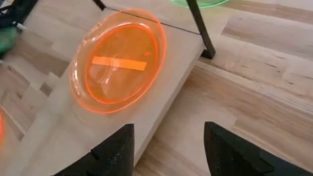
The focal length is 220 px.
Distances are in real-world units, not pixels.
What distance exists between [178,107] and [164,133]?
0.131ft

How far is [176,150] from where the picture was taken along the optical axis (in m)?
0.285

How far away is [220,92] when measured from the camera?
11.37 inches

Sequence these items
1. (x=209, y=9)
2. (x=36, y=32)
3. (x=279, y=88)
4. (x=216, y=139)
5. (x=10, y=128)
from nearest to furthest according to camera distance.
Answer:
(x=216, y=139)
(x=279, y=88)
(x=209, y=9)
(x=10, y=128)
(x=36, y=32)

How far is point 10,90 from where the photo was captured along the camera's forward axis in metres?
0.497

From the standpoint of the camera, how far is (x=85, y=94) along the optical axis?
32.0 cm

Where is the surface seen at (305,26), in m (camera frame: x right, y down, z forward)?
(0.180, -0.075, 0.273)

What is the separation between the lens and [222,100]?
283mm

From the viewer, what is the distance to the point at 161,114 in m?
0.263

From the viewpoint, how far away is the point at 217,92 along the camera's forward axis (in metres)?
0.290

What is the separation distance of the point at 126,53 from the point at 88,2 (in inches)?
9.58

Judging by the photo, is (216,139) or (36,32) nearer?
(216,139)

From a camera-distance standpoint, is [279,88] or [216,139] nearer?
[216,139]

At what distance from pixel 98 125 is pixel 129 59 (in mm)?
100

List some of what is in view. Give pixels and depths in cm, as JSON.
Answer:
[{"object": "orange plate", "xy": [118, 61], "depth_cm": 31.7}]

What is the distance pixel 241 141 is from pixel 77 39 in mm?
437

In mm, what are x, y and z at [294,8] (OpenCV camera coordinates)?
(175, -100, 286)

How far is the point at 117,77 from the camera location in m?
0.307
